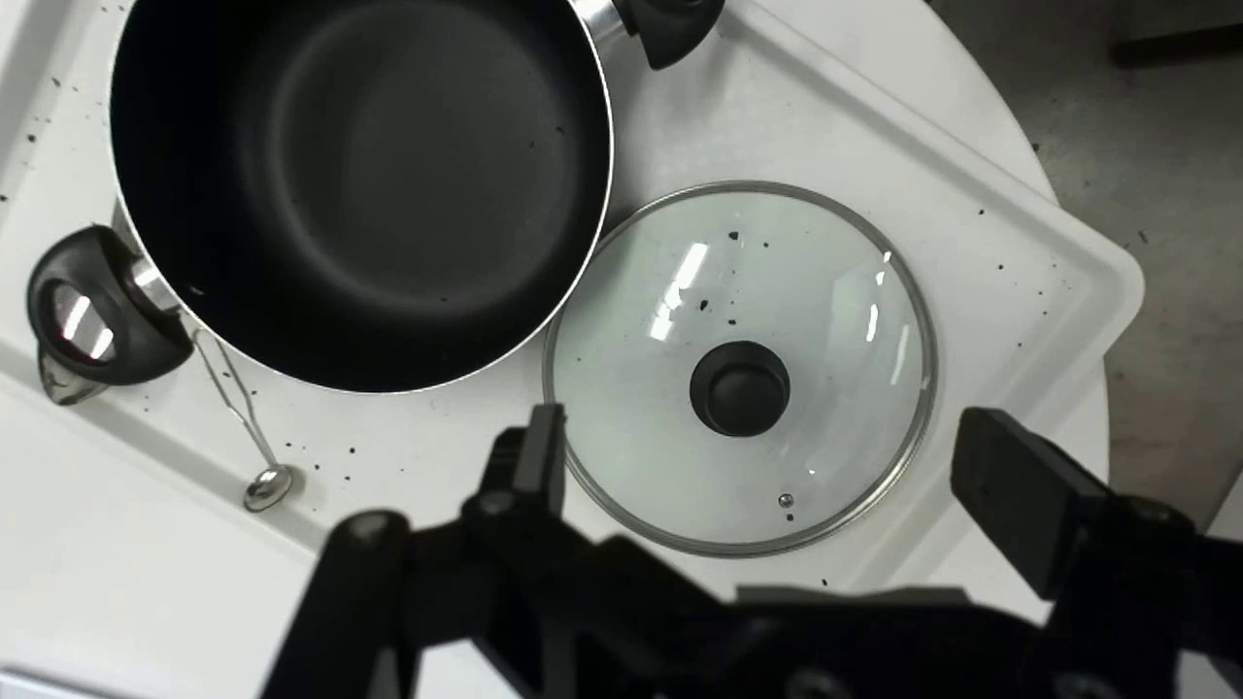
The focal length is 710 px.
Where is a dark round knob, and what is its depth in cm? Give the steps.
Pixel: (740, 377)
Edge pixels: (689, 388), (789, 388)
Apparent size = 789 − 689 = 100 px
Physical size ≈ 6.2 cm
Distance = focal length × physical size ÷ apparent size = 710 × 6.2 ÷ 100 = 44.0 cm
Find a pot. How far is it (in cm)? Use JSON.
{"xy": [364, 139], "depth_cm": 45.4}
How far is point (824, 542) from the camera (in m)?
0.491
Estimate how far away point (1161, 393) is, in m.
1.258
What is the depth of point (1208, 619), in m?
0.114
